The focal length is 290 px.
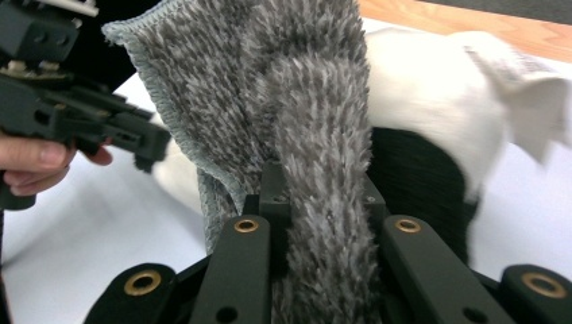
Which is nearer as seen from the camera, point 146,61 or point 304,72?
point 304,72

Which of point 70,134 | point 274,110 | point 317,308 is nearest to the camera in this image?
point 317,308

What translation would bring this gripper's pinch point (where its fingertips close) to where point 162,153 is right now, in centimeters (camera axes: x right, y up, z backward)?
(-9.5, 1.2, -9.2)

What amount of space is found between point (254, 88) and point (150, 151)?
0.138 metres

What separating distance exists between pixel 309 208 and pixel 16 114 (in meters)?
0.206

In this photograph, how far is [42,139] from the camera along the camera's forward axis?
7.60 inches

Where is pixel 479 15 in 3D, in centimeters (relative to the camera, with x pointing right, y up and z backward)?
(22.2, 16.7, -33.3)

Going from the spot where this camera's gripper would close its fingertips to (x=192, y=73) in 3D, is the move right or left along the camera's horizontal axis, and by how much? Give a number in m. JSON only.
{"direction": "left", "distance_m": 0.043}

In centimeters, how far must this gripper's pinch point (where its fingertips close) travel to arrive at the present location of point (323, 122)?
3.7

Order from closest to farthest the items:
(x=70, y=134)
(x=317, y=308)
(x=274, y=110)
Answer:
(x=317, y=308), (x=274, y=110), (x=70, y=134)

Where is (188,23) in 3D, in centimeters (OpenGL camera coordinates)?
(-3.5, 5.0, -10.6)

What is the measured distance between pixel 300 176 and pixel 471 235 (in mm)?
182

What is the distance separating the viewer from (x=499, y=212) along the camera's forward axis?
0.203m

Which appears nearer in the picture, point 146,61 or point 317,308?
point 317,308

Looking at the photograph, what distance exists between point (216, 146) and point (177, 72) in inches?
1.21

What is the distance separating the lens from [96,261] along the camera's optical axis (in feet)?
0.964

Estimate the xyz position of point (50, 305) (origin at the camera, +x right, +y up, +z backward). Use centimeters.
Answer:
(-22.8, -14.0, -28.3)

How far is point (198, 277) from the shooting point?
0.219 feet

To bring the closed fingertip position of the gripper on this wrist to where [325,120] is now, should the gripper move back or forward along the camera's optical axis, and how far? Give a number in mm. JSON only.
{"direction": "back", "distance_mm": 32}

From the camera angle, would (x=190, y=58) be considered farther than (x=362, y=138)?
Yes

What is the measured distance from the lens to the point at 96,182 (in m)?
0.358

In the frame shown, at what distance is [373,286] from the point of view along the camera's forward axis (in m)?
0.068

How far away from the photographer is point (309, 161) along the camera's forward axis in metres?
0.077

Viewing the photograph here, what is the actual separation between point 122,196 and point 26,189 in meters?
0.112

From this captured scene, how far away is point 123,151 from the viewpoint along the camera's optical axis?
0.373 metres

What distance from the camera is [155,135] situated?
0.649 ft

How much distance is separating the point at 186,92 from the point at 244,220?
2.32 inches
